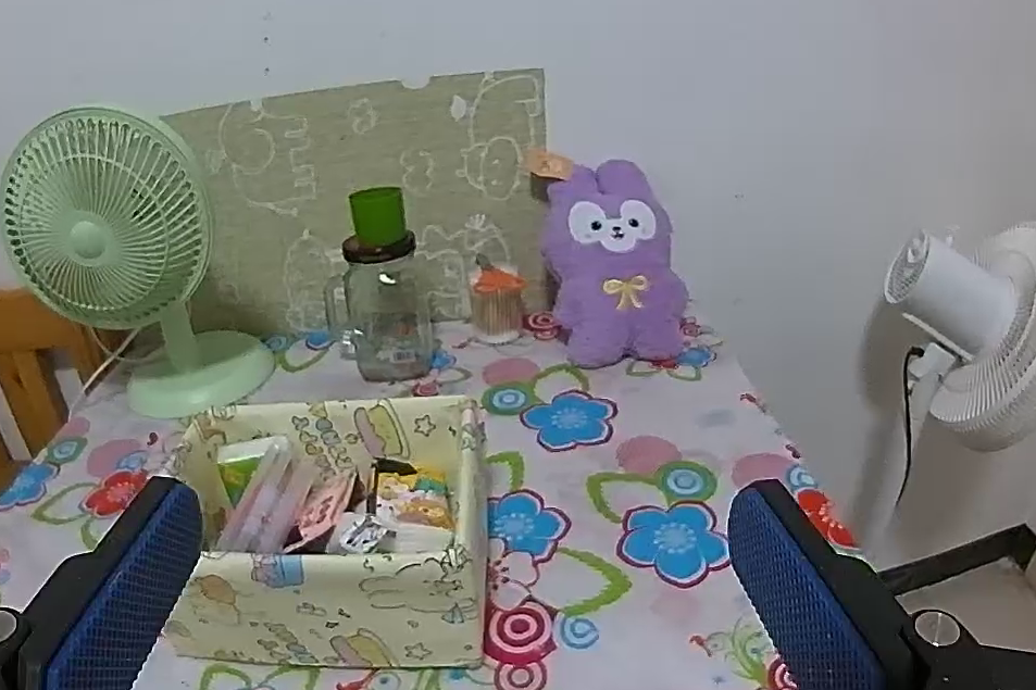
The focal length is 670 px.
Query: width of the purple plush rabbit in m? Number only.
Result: 0.127
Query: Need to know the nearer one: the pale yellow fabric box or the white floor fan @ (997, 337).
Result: pale yellow fabric box
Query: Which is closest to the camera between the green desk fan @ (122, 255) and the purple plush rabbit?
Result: green desk fan
